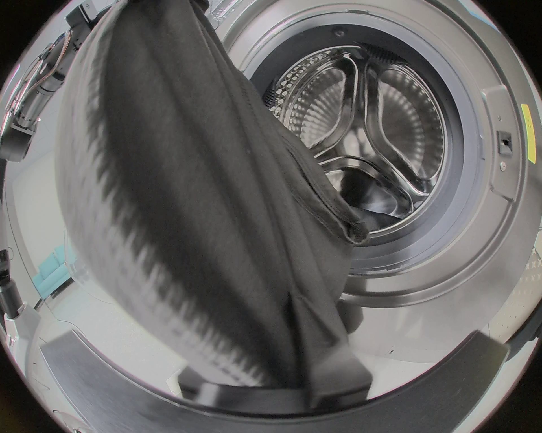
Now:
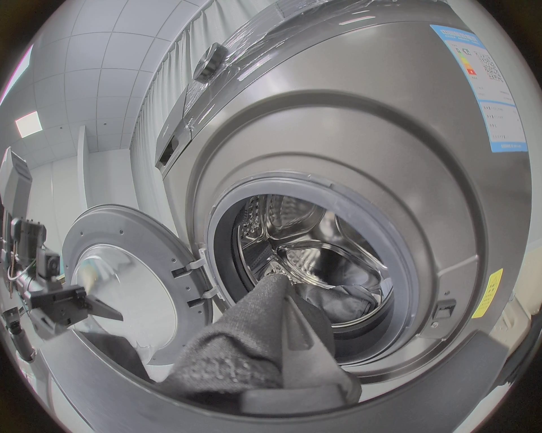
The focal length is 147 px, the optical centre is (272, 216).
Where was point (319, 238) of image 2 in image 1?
[344, 155]
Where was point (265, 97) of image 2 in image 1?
out of view
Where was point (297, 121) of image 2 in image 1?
out of view
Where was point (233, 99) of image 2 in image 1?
out of view
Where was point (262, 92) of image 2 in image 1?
out of view
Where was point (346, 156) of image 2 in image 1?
out of view
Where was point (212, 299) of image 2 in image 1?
hidden
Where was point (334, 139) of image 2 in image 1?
out of view
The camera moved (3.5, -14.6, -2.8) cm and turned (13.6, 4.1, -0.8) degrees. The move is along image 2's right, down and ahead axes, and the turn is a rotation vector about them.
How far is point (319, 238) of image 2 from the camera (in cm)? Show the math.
Match in image 1: (344, 155)
Lens distortion: too large to triangulate
Depth ≈ 44.3 cm
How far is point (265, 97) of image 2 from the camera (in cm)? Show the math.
Match in image 1: out of view, so can't triangulate
Depth ≈ 12.3 cm
